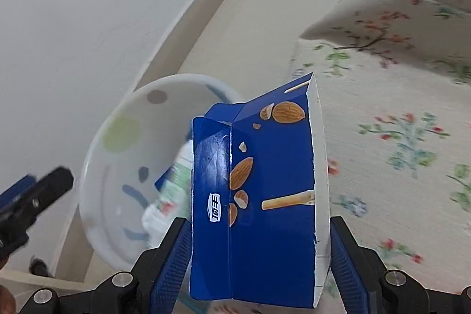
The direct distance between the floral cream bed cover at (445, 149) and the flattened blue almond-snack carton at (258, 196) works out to 12.0 centimeters.
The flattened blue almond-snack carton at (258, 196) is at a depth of 12.2 centimeters.
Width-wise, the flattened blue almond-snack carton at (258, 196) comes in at 5.9 centimeters.
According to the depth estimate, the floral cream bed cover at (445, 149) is 15.1 centimeters from the camera.
